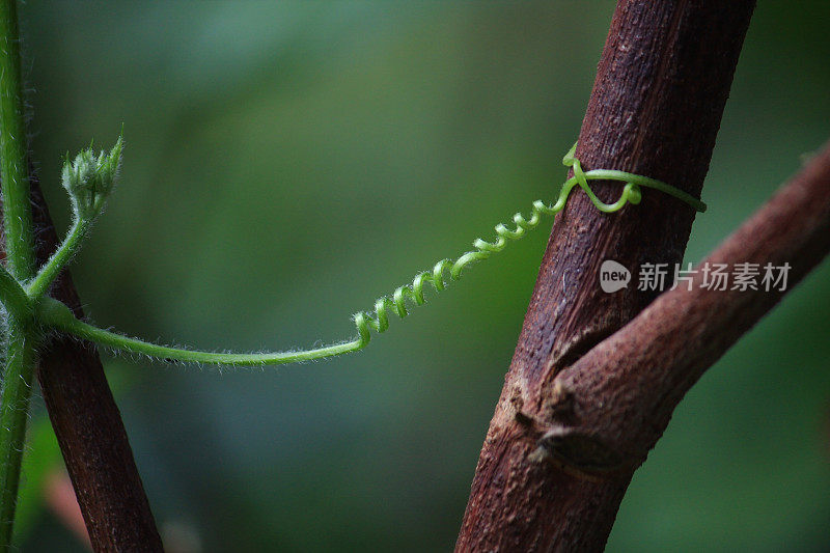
> I'd like the real length of the spiral coil of tendril at (402, 295), please. Measure in cm. Answer in a sentence.
The estimate for the length of the spiral coil of tendril at (402, 295) is 9.5 cm.
> The spiral coil of tendril at (402, 295) — depth? Measure in cm. Answer in a sentence.
The distance from the camera to the spiral coil of tendril at (402, 295) comes out to 16.2 cm.
